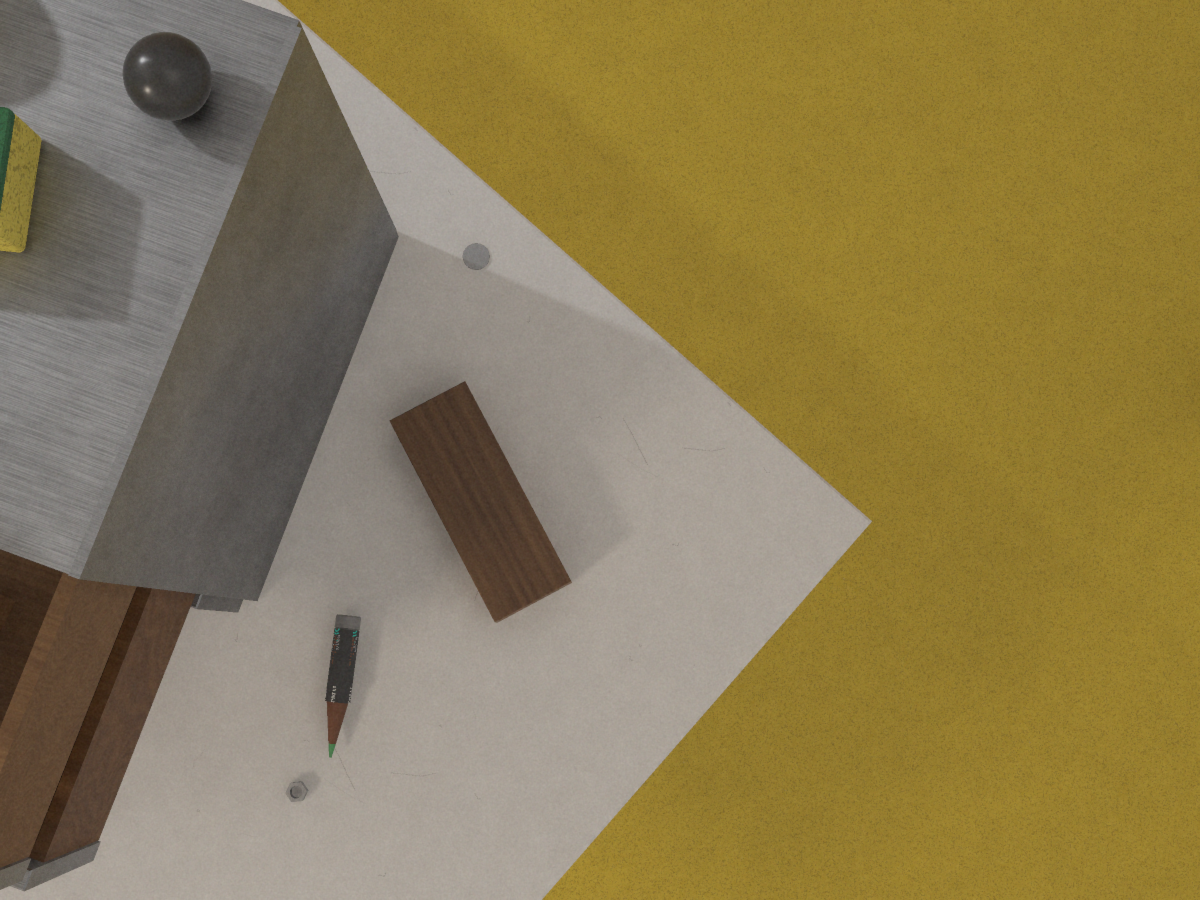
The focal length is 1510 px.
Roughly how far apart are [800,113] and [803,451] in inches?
18.06

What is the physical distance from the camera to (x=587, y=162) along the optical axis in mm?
2018

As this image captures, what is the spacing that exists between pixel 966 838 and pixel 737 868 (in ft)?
0.962

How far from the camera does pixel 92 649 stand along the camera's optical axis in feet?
2.534

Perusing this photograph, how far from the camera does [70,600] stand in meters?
0.715

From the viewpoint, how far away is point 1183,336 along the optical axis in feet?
6.542

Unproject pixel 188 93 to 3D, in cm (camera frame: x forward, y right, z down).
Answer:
(68.5, -18.7, -16.2)

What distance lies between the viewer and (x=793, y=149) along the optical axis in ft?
6.634

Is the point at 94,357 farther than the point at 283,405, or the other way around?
the point at 283,405

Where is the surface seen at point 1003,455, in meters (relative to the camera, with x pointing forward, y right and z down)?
(1.972, 0.528, 0.007)

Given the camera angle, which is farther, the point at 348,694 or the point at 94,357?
the point at 348,694

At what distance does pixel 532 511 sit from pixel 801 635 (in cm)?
97.6

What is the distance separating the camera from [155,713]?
3.432 feet

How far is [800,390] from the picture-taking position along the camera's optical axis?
77.98 inches

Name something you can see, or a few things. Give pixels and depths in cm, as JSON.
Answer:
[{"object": "marker", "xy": [341, 674], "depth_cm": 103.3}, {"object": "coin", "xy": [476, 256], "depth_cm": 108.7}]

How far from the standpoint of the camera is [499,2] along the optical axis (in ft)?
6.709

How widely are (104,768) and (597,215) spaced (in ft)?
4.182

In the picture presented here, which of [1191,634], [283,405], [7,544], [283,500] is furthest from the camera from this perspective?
[1191,634]
